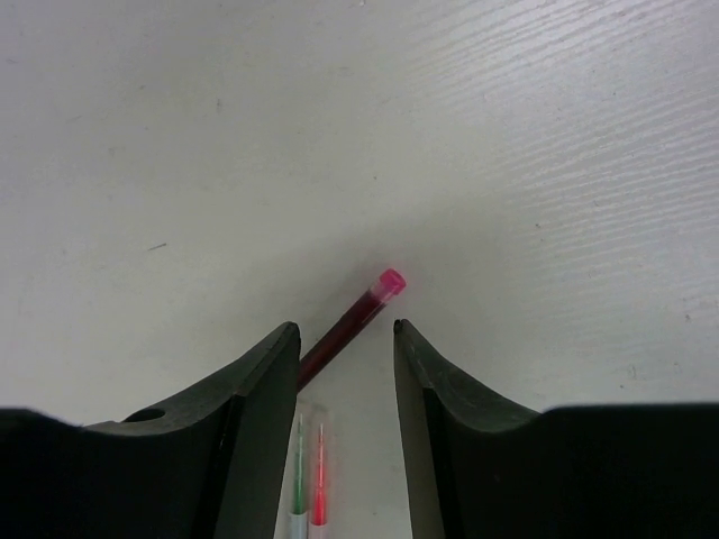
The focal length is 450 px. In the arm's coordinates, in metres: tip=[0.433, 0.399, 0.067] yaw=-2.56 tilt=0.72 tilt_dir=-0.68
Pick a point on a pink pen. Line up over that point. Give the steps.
Pink pen: at (390, 283)
Where the gripper would land: (364, 310)
Error right in the picture ~ 0.010 m
Error up in the picture ~ 0.011 m
Picture right, in the arm's axes = (cos(yaw), sin(yaw)) = (cos(-2.56), sin(-2.56)) = (-0.836, -0.549)
Picture up, in the arm's axes = (-sin(yaw), cos(yaw)) = (0.549, -0.836)
Move = error right * picture right + error up * picture up = 0.010 * (-0.836, -0.549) + 0.011 * (0.549, -0.836) = (-0.002, -0.015) m
Target = tip + move = (0.433, 0.399) + (-0.002, -0.015) = (0.431, 0.384) m
Length of the move = sqrt((-0.002)**2 + (-0.015)**2) = 0.015 m
Already lined up (within 0.02 m)? 0.015 < 0.02, so yes
